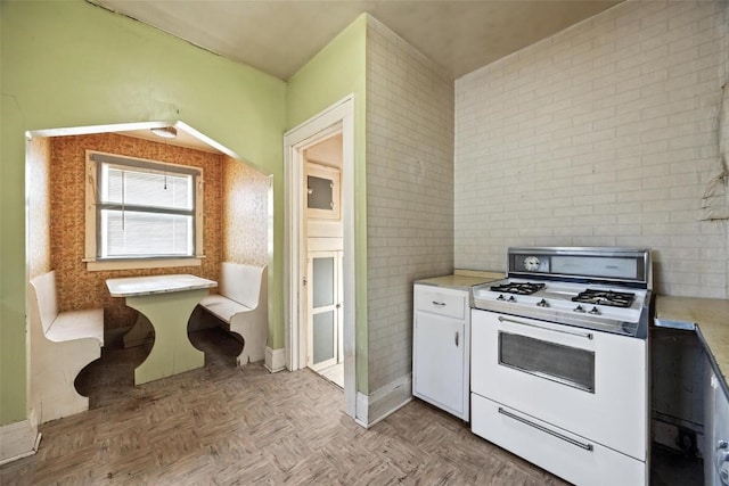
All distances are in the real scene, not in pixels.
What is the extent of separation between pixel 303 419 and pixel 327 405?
23cm

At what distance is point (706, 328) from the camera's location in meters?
1.11

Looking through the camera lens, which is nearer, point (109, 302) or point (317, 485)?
point (317, 485)

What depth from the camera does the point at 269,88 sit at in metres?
2.82

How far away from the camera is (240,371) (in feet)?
9.27

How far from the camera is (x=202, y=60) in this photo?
2.40 meters

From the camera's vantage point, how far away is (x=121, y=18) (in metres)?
2.04

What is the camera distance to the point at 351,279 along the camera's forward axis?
214 cm

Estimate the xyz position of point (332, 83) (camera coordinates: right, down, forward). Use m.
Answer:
(-0.26, -1.27, 2.33)

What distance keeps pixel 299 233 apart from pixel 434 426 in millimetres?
1911

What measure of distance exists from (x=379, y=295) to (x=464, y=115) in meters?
1.92

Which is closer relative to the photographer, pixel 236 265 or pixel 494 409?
pixel 494 409

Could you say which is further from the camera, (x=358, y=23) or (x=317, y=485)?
(x=358, y=23)

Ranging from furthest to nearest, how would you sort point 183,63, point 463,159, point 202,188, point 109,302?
1. point 202,188
2. point 109,302
3. point 463,159
4. point 183,63

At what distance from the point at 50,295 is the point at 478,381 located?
3833mm

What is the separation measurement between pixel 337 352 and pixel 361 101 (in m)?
2.53

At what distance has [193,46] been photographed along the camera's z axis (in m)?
2.36

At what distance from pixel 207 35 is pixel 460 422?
342 cm

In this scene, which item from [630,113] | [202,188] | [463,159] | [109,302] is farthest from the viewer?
[202,188]

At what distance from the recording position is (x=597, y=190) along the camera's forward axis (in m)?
2.06

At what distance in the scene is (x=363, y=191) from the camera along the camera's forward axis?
2.05 metres

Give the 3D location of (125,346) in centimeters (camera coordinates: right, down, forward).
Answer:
(-286, 124, 352)

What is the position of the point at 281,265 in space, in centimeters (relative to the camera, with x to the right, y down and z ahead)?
(-82, 23, 290)
